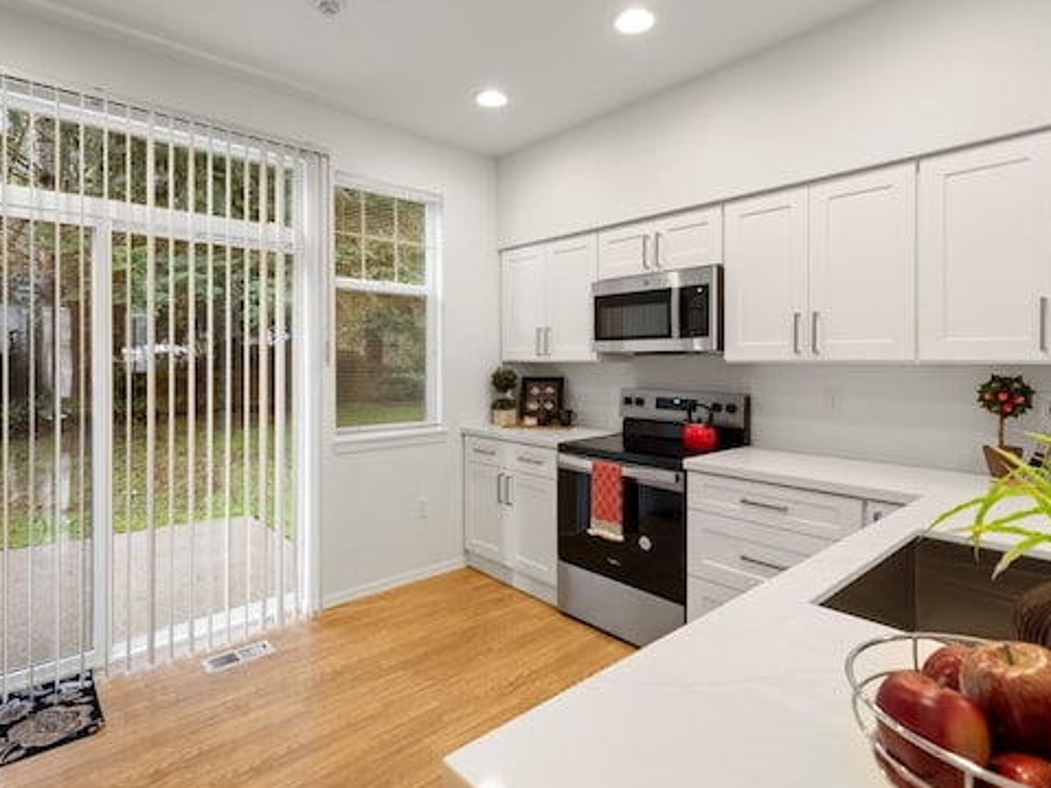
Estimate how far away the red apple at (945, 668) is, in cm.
60.4
